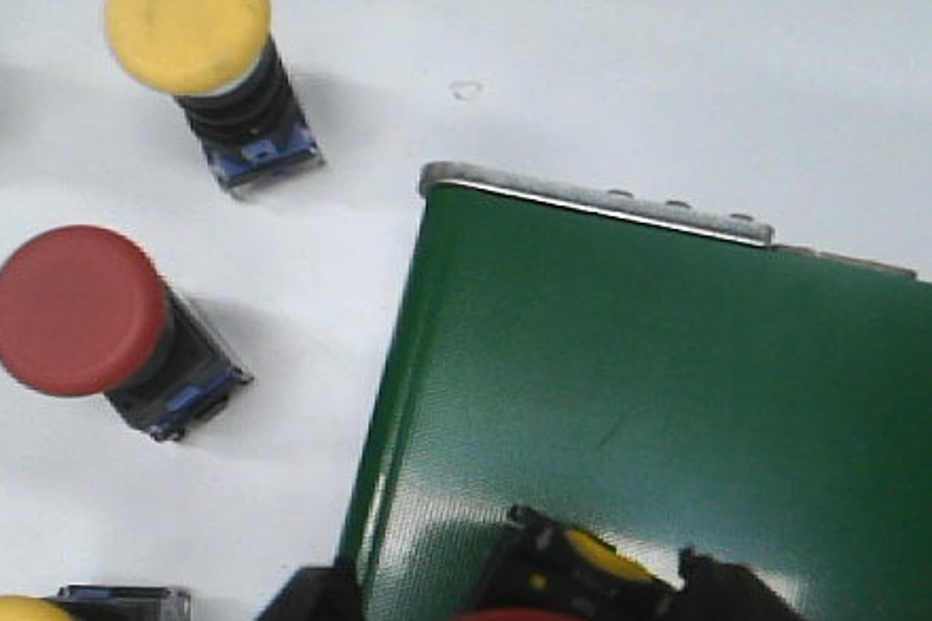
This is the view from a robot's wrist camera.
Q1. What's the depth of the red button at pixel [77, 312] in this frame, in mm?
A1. 225

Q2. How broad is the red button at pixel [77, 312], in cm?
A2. 3.8

